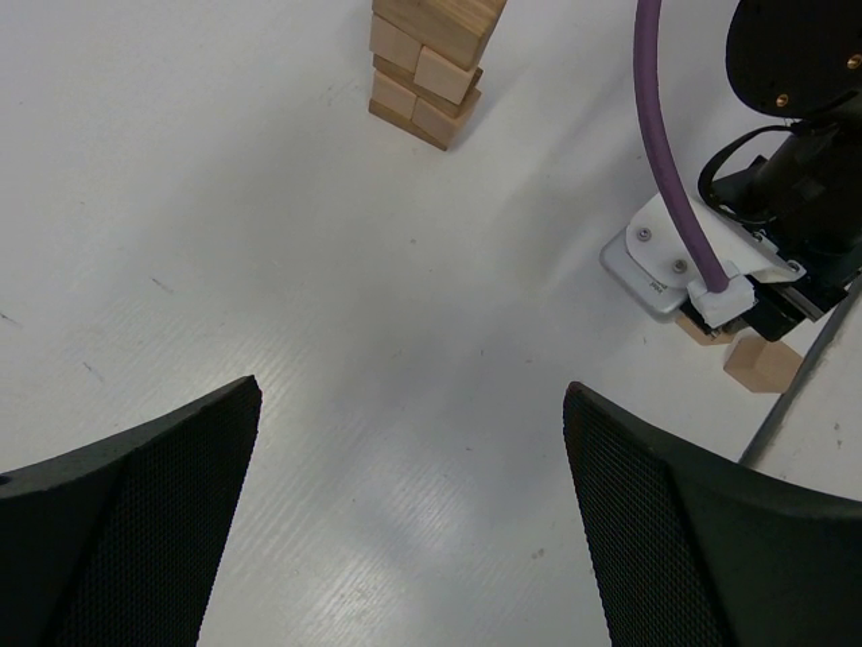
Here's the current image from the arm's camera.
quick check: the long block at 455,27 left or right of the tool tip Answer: Right
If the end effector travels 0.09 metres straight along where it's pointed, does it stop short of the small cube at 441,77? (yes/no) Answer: Yes
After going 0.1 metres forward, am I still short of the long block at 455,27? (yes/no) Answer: Yes
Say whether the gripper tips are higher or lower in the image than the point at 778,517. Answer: Higher
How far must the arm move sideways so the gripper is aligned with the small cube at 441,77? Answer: Right 0.010 metres
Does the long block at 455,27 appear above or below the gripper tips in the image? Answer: Above
